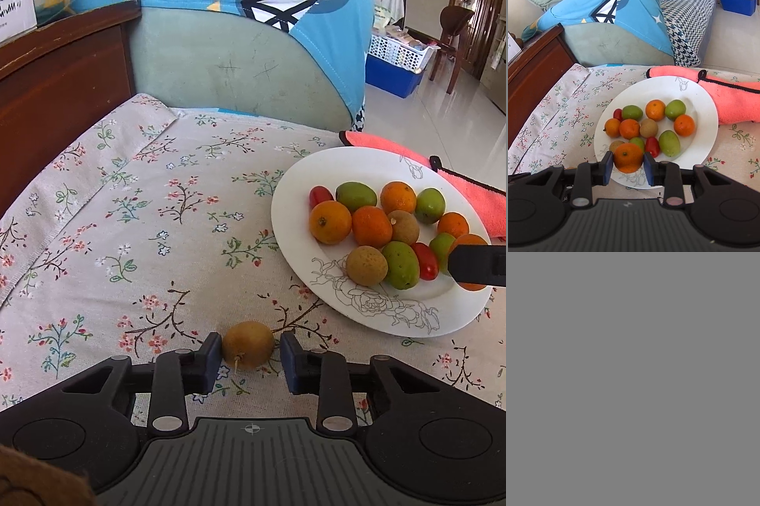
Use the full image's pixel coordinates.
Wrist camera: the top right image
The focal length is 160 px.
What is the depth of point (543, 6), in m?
0.526
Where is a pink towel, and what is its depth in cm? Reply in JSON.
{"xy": [758, 106], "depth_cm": 16.4}
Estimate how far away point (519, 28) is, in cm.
58.3
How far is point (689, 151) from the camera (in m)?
0.200
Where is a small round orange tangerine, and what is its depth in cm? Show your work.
Position in the image: (627, 159)
Opposite edges: (628, 142), (628, 173)
Span in pixels = 173 - 142 = 31 px
Actual span ≈ 2.7 cm
Depth = focal length · actual span / span in pixels = 160 · 2.7 / 31 = 13.9 cm
